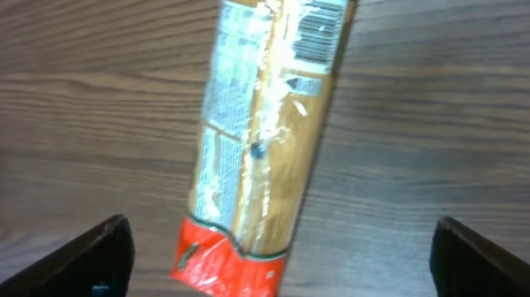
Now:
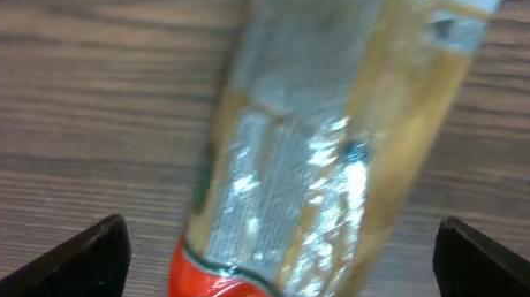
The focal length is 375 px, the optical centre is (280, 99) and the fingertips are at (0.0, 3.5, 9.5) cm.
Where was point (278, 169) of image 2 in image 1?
[224, 160]
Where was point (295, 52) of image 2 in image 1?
[222, 96]
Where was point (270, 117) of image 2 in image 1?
[216, 131]
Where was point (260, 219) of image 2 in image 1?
[221, 191]
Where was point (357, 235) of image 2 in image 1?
[267, 199]
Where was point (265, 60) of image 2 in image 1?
[212, 100]
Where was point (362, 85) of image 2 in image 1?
[253, 113]
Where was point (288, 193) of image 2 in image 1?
[231, 174]
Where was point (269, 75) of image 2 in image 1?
[213, 108]
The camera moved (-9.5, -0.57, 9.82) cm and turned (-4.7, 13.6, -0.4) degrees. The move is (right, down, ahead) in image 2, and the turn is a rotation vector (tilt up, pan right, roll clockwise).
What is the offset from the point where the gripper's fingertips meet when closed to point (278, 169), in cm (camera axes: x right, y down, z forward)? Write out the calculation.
In image 1: (224, 160)
Lens distortion: small
With the camera's turn undone = (224, 160) rotated by (4.7, -13.6, 0.4) degrees = (128, 131)
Disparity in x = 128 - 278 = -150 px
Pixels from centre = 128 - 280 = -152 px
Depth = (focal length * move right - pixels from centre * move ahead) / disparity = (375 * (-9.5) - (-152) * 9.82) / (-150) = (-3562.5 - (-1492.64)) / (-150) = -2069.86 / (-150) = 13.8 cm
Right of the camera = (x - centre x) * depth / focal length = (278 - 280) * 13.8 / 375 = -0.1 cm
Down from the camera = (y - centre y) * depth / focal length = (169 - 99) * 13.8 / 375 = 2.6 cm
Offset = (right, down, depth) - fingertips = (-0.1, 2.6, 13.8) - (0.0, 3.5, 9.5) = (-0.1, -0.9, 4.3) cm
Would the fingertips close on that exact spot? no
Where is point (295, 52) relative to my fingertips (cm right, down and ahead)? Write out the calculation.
In image 1: (222, 96)
Lens distortion: small
With the camera's turn undone = (222, 96) rotated by (4.7, -13.6, 0.4) degrees = (125, 63)
Disparity in x = 125 - 295 = -170 px
Pixels from centre = 125 - 280 = -155 px
Depth = (focal length * move right - pixels from centre * move ahead) / disparity = (375 * (-9.5) - (-155) * 9.82) / (-170) = (-3562.5 - (-1522.1)) / (-170) = -2040.4 / (-170) = 12.0 cm
Right of the camera = (x - centre x) * depth / focal length = (295 - 280) * 12.0 / 375 = 0.5 cm
Down from the camera = (y - centre y) * depth / focal length = (52 - 99) * 12.0 / 375 = -1.5 cm
Offset = (right, down, depth) - fingertips = (0.5, -1.5, 12.0) - (0.0, 3.5, 9.5) = (0.5, -5.0, 2.5) cm
Would the fingertips close on that exact spot? no
